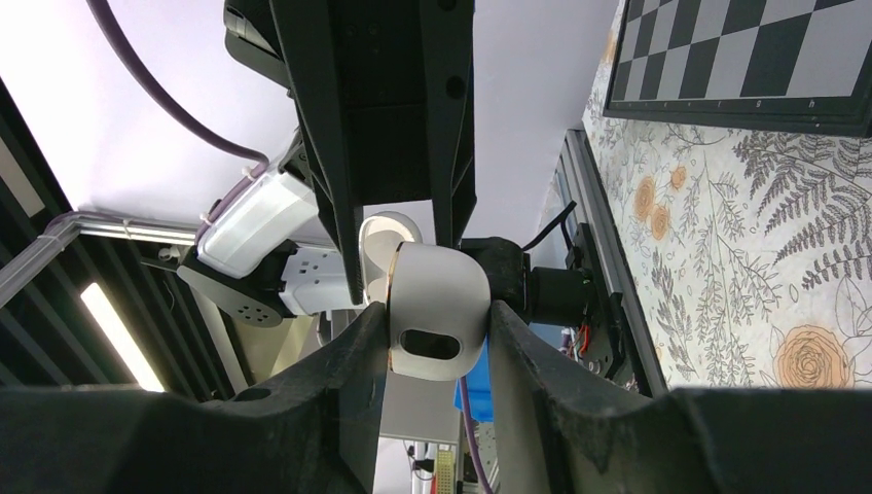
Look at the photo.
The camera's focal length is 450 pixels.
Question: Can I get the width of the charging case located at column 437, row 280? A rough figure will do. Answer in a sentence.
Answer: Edge to edge, the charging case located at column 437, row 280 spans 30 millimeters.

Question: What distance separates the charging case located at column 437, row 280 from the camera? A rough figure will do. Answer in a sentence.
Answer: Looking through the camera, the charging case located at column 437, row 280 is about 130 millimeters away.

